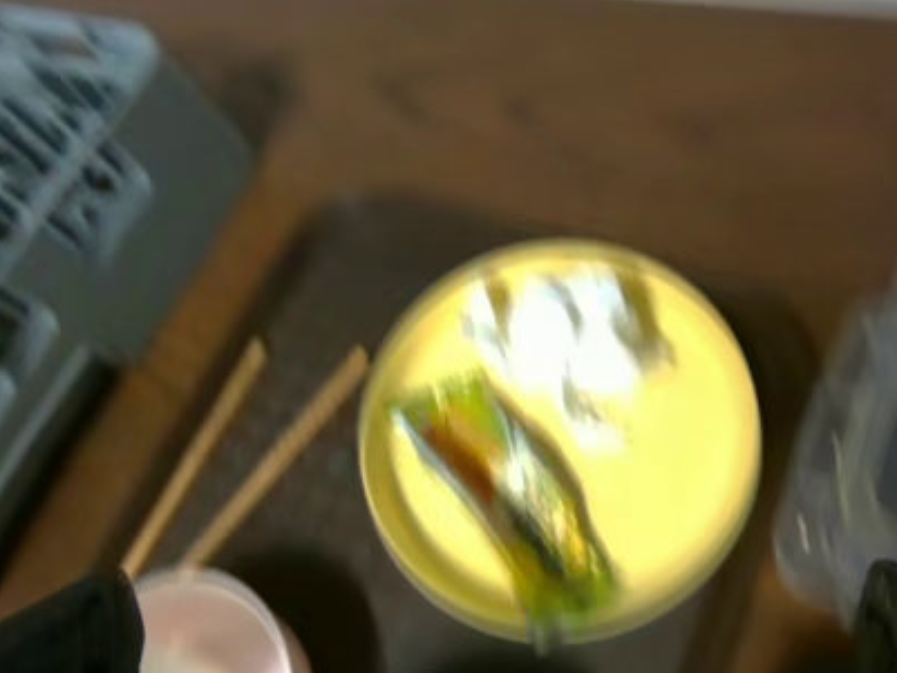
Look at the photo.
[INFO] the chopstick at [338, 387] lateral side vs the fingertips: left
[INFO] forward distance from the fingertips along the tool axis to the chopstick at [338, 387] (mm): 279
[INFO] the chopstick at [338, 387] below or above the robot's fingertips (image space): above
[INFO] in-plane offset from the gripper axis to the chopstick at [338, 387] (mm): 80 left, 104 down
